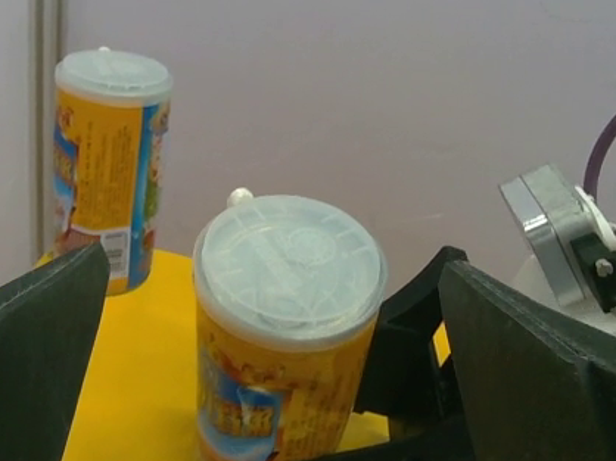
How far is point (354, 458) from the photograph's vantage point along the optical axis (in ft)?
0.721

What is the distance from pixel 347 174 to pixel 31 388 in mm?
537

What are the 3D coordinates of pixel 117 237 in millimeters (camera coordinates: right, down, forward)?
(-118, 4, 350)

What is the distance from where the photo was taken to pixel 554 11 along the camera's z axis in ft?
1.665

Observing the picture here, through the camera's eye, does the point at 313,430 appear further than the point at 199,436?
No

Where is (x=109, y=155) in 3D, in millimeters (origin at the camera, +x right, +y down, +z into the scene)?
(-112, -43, 318)

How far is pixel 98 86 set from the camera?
300 millimetres

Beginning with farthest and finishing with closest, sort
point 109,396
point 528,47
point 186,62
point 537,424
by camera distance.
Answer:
1. point 186,62
2. point 528,47
3. point 109,396
4. point 537,424

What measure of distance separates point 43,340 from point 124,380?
0.223m

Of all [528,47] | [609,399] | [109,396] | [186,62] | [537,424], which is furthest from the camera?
[186,62]

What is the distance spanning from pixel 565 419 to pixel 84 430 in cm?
25.7

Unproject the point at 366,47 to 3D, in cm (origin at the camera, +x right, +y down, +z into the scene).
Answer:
(5.7, -17.9, 55.8)

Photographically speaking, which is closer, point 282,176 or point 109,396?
point 109,396

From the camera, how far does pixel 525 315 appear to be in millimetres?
107

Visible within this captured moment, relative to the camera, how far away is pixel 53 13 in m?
0.597

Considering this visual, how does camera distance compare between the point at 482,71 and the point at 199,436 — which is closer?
the point at 199,436

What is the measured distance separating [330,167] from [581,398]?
549 millimetres

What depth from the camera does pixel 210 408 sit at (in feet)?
0.709

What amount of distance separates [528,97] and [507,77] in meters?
0.028

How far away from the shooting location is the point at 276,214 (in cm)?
21.1

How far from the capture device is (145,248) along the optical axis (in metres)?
0.371

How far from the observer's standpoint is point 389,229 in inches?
25.45
